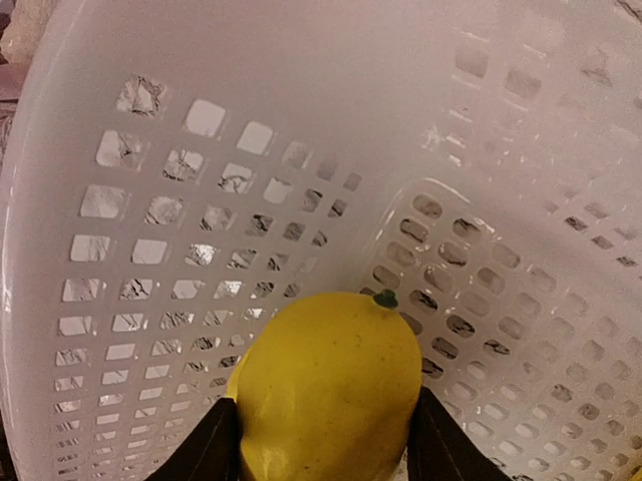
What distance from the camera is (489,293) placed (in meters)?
0.106

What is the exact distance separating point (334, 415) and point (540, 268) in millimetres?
81

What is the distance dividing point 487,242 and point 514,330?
32 millimetres

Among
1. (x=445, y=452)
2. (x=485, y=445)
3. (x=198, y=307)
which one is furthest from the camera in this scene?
(x=485, y=445)

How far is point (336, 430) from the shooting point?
0.235 feet

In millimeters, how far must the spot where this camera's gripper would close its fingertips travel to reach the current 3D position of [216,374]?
36

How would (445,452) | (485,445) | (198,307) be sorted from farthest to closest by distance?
1. (485,445)
2. (198,307)
3. (445,452)

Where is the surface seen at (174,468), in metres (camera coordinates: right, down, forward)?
(-0.029, 0.047, 0.056)

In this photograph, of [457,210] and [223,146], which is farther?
[457,210]

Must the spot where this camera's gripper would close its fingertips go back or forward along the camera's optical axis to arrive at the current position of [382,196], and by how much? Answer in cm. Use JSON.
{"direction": "forward", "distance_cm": 1.9}

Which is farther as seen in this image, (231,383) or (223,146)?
(231,383)

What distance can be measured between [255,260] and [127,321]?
0.119 ft

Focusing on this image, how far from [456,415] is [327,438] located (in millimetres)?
67

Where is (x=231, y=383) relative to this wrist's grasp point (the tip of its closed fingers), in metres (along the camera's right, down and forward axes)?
(-0.025, -0.009, 0.001)

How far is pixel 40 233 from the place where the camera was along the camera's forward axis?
4.8cm

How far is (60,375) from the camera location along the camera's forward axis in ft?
0.210

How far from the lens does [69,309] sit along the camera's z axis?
2.32 inches

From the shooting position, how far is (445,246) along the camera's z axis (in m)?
0.112

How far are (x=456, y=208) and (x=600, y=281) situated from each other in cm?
5.8

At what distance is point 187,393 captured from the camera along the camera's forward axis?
102 mm

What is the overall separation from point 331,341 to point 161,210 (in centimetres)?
4.8

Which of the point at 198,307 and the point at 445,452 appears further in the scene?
the point at 198,307

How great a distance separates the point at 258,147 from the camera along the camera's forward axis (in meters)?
0.071

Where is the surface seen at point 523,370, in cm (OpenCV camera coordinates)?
(7.4, 4.7, 10.0)

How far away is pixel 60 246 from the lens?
2.05 inches

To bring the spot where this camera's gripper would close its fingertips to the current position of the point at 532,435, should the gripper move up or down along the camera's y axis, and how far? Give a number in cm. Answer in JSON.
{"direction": "down", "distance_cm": 2.3}

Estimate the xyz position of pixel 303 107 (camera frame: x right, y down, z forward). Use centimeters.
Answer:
(-0.2, -2.8, 7.1)
